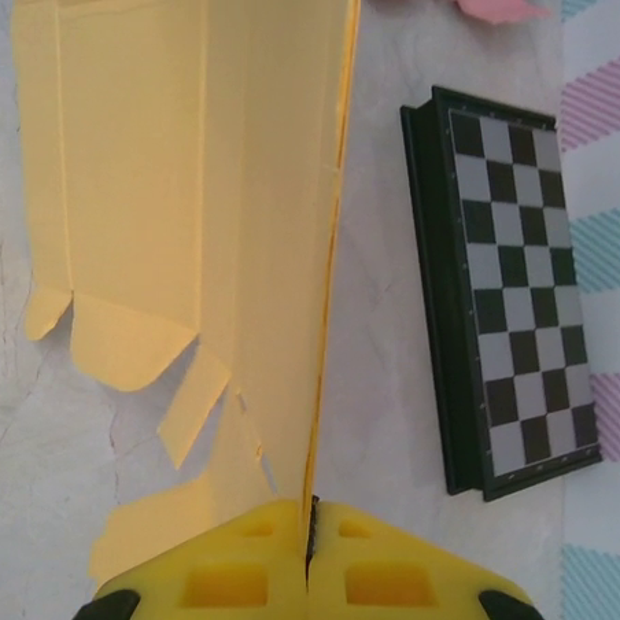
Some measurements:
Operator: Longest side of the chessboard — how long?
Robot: ~35.0 cm
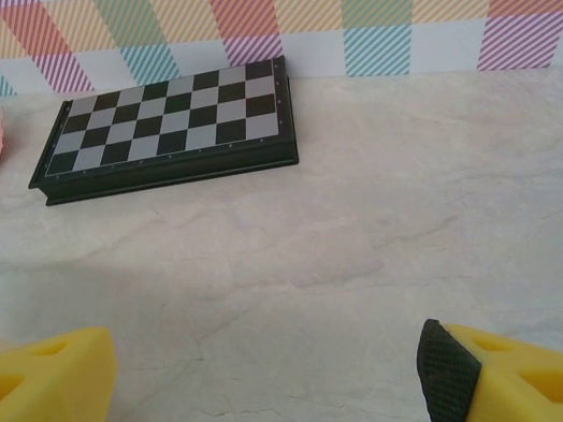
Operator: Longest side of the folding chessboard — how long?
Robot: ~35.6 cm
